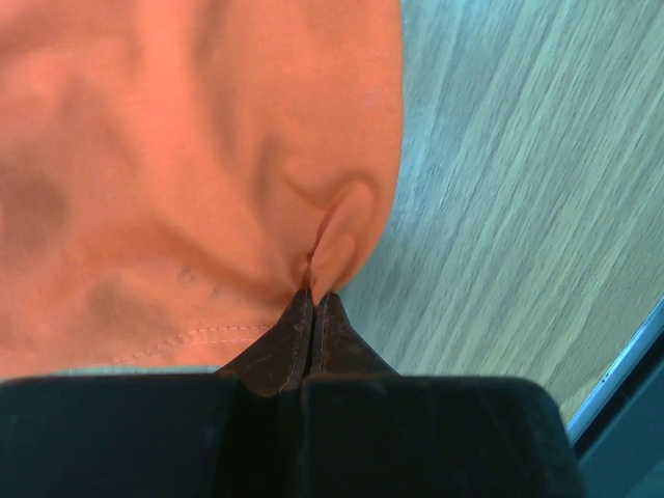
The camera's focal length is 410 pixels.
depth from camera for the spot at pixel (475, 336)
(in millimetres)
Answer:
162 mm
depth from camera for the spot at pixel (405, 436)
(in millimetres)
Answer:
30 mm
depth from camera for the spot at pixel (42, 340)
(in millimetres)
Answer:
151 mm
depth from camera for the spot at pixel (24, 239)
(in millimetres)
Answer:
136 mm
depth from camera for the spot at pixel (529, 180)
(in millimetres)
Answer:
133 mm
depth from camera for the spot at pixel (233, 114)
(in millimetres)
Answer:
119 mm
